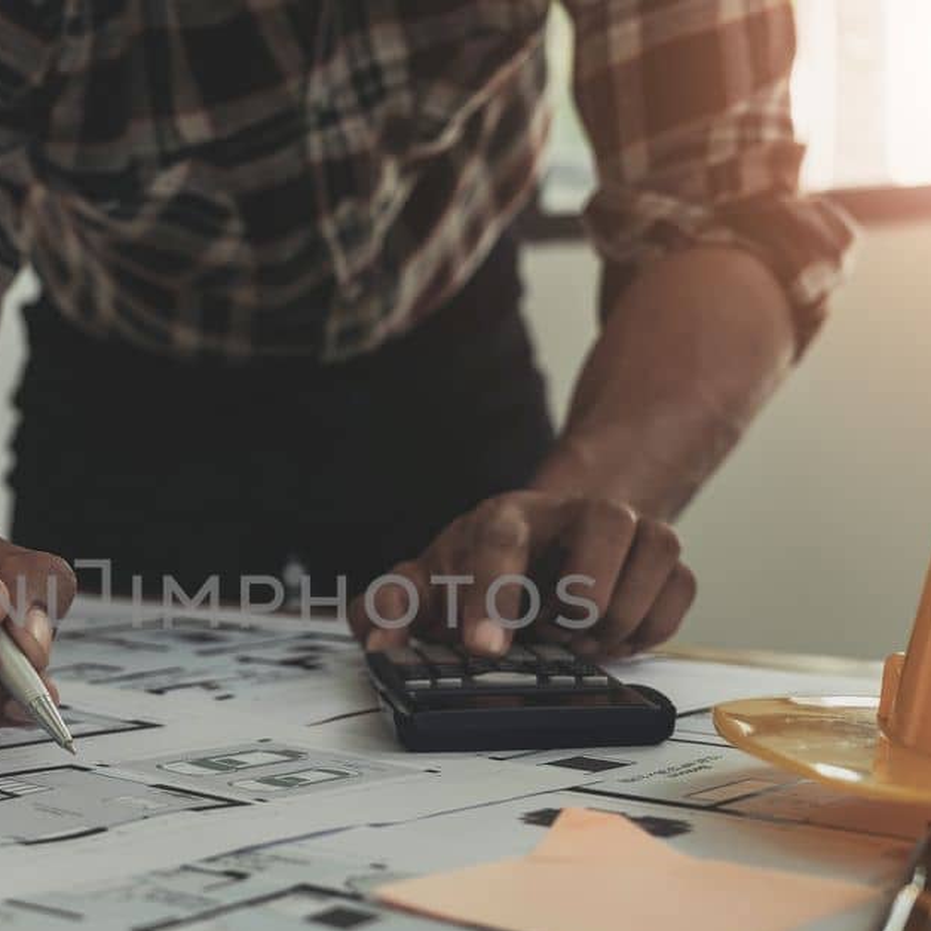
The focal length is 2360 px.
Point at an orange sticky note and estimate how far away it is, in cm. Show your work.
Location: (627, 894)
Endpoints: (380, 890), (864, 899)
Size in the image = sqrt((864 - 380)^2 + (899 - 890)^2) = 484 px
Actual size: about 12.3 cm
Depth = focal length * actual size / size in the image = 2360 * 12.3 / 484 = 60.0 cm
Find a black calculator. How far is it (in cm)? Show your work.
Location: (513, 700)
Endpoints: (376, 688), (677, 716)
Size in the image = sqrt((677 - 376)^2 + (716 - 688)^2) = 302 px
Actual size: about 10.2 cm
Depth = focal length * actual size / size in the image = 2360 * 10.2 / 302 = 79.7 cm
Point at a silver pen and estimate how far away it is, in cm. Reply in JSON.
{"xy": [2, 637], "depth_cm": 75.0}
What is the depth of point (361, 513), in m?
1.296
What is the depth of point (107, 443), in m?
1.309
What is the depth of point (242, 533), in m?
1.300
